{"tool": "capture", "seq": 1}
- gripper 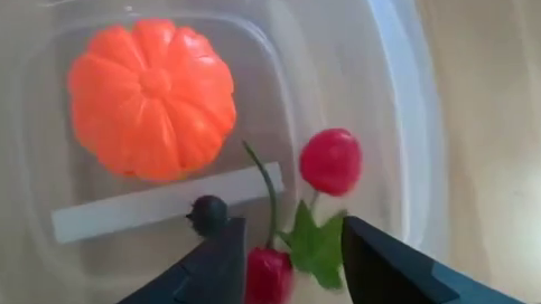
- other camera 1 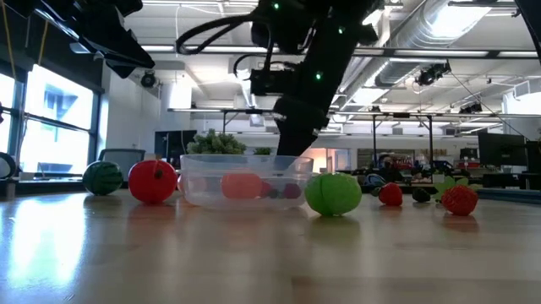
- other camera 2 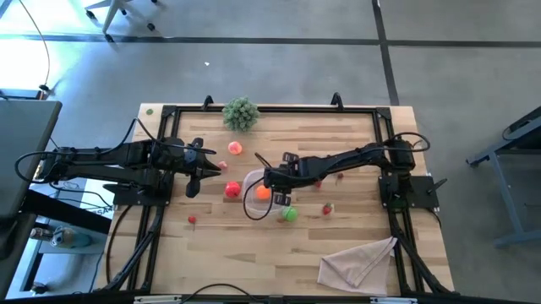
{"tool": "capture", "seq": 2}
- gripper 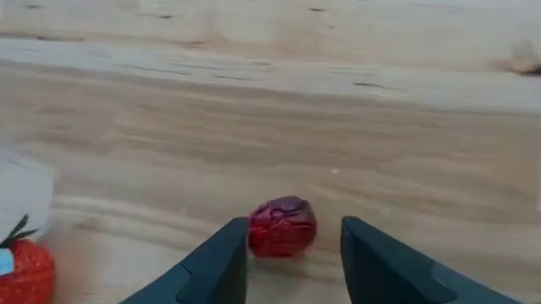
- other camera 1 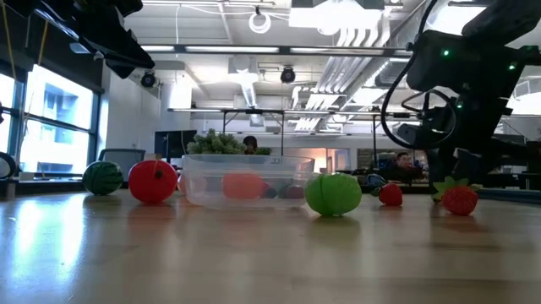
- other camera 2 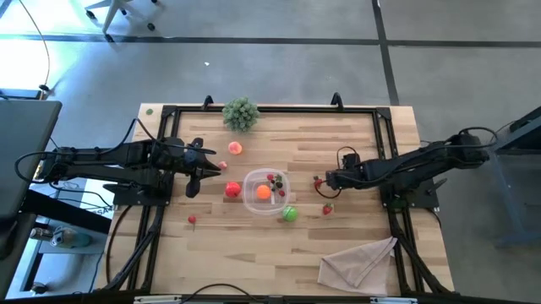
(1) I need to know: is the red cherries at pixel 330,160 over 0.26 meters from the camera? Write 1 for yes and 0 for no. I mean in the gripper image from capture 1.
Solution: 0
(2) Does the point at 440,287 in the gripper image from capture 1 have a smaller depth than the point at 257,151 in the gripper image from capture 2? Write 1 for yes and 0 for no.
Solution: 1
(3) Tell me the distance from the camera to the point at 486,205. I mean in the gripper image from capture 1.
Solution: 0.182 meters
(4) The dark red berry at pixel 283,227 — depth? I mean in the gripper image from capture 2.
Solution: 0.112 meters
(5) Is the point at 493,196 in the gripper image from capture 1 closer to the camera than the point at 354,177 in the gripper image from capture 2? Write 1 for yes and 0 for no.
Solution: 0
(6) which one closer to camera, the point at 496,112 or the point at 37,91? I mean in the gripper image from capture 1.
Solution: the point at 37,91
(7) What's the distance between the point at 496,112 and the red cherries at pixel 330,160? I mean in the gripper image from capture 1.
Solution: 0.102 meters
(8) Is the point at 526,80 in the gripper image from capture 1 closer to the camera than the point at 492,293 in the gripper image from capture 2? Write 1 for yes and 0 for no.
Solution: 0
